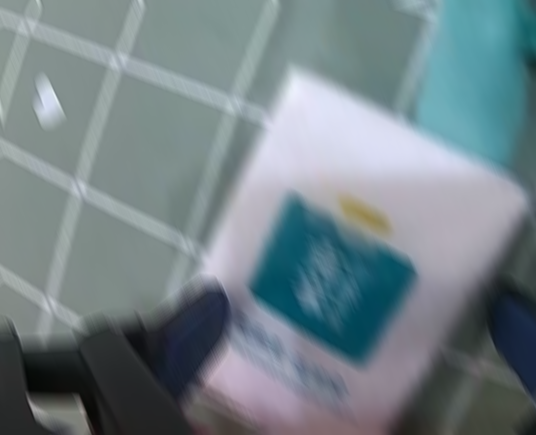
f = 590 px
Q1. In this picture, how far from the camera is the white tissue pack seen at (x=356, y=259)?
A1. roughly 13.6 centimetres

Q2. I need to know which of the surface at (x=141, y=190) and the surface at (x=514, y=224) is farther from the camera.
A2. the surface at (x=141, y=190)

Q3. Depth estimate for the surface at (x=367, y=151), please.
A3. roughly 13.2 centimetres

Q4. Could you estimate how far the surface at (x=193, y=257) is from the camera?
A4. roughly 18.0 centimetres

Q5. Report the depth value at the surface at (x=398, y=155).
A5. roughly 13.0 centimetres

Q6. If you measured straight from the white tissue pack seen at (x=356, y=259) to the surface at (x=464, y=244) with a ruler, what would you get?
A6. roughly 2.6 centimetres

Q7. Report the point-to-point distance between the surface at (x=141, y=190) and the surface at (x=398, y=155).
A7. roughly 8.9 centimetres

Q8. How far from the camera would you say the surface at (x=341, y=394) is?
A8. roughly 14.6 centimetres

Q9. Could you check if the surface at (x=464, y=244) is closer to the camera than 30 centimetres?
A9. yes

